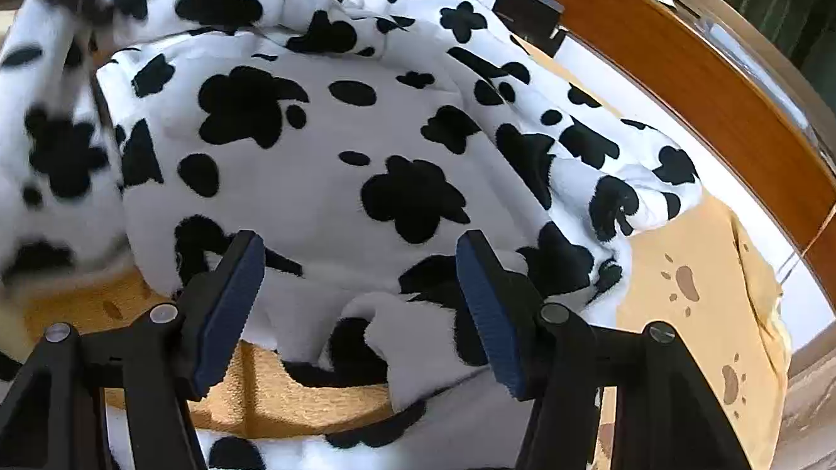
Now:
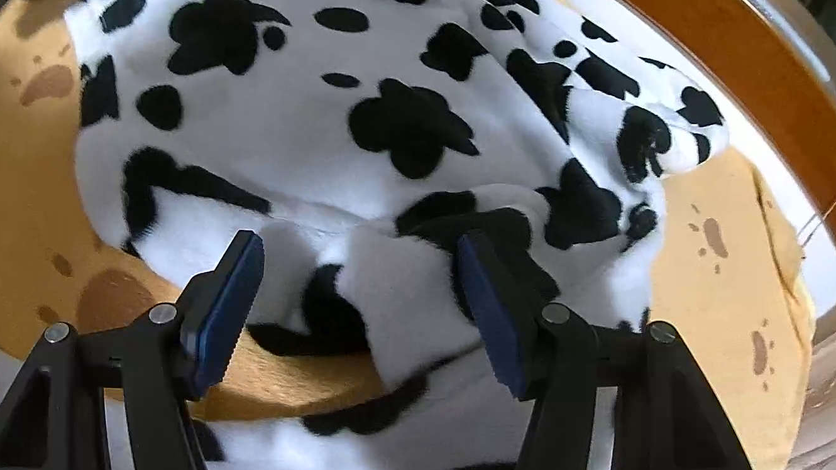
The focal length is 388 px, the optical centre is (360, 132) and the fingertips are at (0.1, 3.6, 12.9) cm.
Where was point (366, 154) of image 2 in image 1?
[375, 223]
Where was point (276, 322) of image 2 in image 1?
[307, 361]
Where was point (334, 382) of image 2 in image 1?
[350, 408]
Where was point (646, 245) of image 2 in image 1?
[610, 297]
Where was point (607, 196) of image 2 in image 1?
[580, 252]
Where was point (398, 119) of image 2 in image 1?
[402, 192]
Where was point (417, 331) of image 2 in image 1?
[420, 367]
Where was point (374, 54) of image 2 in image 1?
[382, 128]
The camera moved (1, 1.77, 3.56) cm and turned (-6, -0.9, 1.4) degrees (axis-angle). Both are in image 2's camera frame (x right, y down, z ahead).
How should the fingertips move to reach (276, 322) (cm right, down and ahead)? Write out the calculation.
In image 1: (307, 361)
Lens distortion: significant, but it mostly cancels in the depth
With the camera's turn undone = (307, 361) rotated by (6, 0.9, -1.4) degrees = (321, 310)
Disparity in x = 321 - 276 = 45 px
Pixels from centre = 321 - 360 = -39 px
Depth = (focal length · move right - pixels from centre · move ahead) / disparity = (388 · 1 - (-39) · 3.56) / 45 = (388 - (-138.84)) / 45 = 526.84 / 45 = 11.7 cm
Right of the camera ≈ -2.8 cm
Down from the camera ≈ 6.3 cm
From the fingertips = (right, down, depth) - fingertips = (-2.8, 6.3, 11.7) - (0.1, 3.6, 12.9) = (-2.9, 2.7, -1.2) cm
Between the fingers? no
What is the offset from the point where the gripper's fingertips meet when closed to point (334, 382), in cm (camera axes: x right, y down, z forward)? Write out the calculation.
In image 1: (350, 408)
Lens distortion: too large to triangulate
Depth by eye ≈ 12.3 cm
Right of the camera ≈ -1.0 cm
Down from the camera ≈ 9.4 cm
From the fingertips = (right, down, depth) - fingertips = (-1.0, 9.4, 12.3) - (0.1, 3.6, 12.9) = (-1.1, 5.8, -0.6) cm
Between the fingers? no
